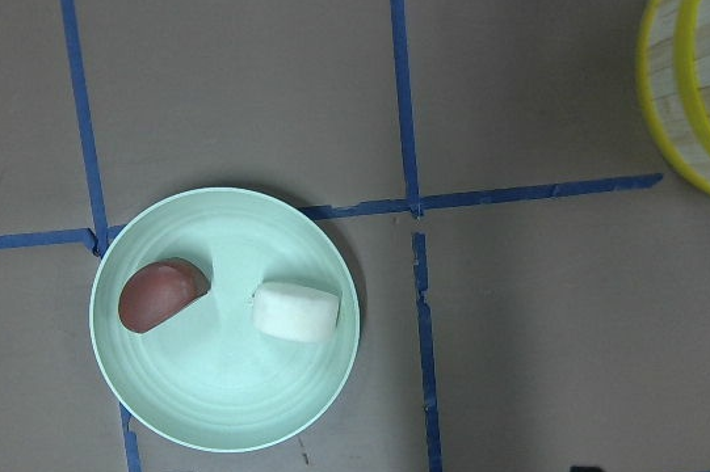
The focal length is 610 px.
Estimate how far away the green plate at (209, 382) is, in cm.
45.4
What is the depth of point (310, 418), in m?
0.459
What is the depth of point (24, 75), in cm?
45.8
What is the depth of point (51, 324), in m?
0.482
